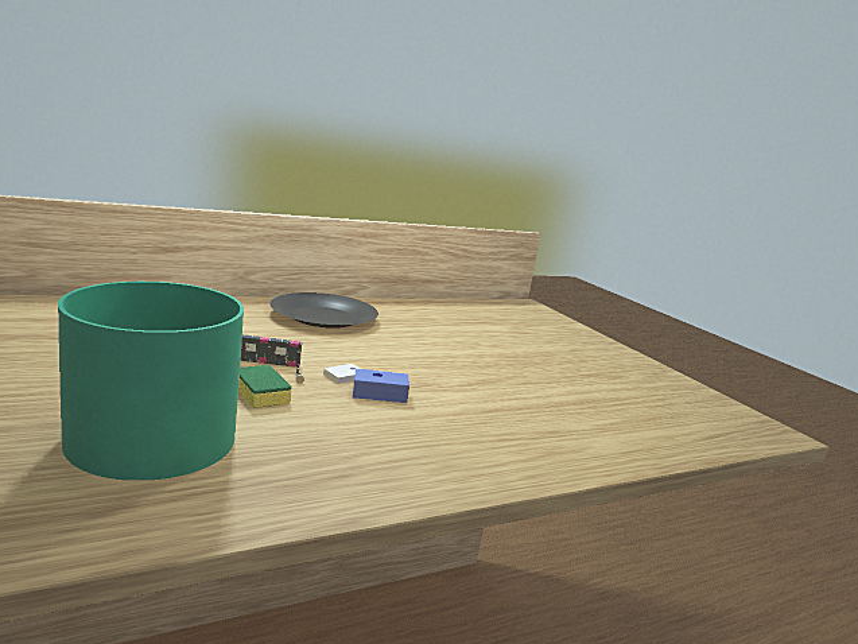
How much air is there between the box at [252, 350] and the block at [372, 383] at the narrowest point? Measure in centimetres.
11.1
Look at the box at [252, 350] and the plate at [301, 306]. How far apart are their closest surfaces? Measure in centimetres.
17.8
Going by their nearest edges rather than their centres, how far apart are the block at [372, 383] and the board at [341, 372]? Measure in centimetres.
1.6
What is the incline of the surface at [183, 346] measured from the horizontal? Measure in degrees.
90
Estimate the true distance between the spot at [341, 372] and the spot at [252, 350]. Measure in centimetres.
16.0
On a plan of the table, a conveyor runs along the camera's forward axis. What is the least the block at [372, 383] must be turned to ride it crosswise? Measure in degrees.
4
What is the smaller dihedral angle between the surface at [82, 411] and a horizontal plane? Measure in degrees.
90
